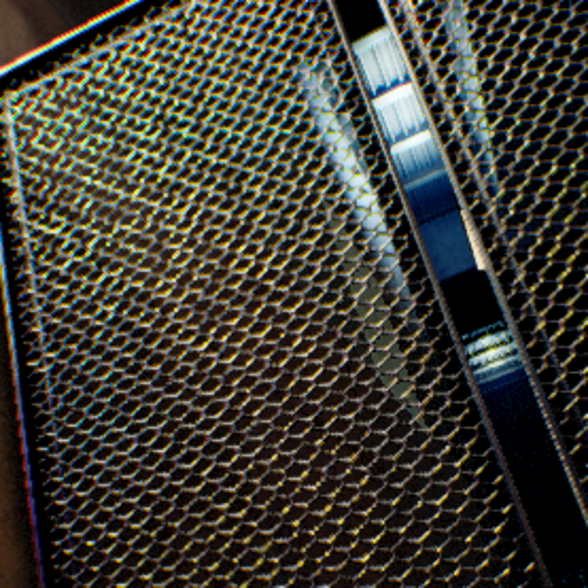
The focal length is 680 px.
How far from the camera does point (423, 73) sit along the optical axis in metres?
1.94

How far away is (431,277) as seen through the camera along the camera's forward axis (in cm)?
161

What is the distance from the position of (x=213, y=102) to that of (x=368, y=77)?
11.8 meters

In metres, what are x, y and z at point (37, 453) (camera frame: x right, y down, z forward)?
(-0.67, 0.44, 1.88)

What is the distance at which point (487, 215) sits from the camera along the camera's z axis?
5.47 ft

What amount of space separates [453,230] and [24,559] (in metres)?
20.6

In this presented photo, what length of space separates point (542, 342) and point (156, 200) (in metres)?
2.71

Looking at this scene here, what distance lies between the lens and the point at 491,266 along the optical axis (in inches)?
61.6

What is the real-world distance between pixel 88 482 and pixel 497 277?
1.41 meters

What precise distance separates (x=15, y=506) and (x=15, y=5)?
229 centimetres

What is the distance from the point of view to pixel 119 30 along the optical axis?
2460 mm

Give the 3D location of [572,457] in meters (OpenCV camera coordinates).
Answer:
(0.60, 0.35, 1.35)

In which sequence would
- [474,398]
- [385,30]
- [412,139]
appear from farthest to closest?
[412,139] → [385,30] → [474,398]

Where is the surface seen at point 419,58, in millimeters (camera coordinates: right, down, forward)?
(357, -617, 1967)

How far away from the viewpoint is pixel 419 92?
6.08ft

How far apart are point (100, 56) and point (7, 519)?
4.81ft

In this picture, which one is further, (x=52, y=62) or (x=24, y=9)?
(x=24, y=9)

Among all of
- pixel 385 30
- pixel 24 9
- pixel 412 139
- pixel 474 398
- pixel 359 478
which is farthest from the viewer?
pixel 412 139

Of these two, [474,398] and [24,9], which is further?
[24,9]

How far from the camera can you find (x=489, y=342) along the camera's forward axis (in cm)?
3136

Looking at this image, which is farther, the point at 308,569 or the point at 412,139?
the point at 412,139

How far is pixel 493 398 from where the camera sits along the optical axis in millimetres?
37423

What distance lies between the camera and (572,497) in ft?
177
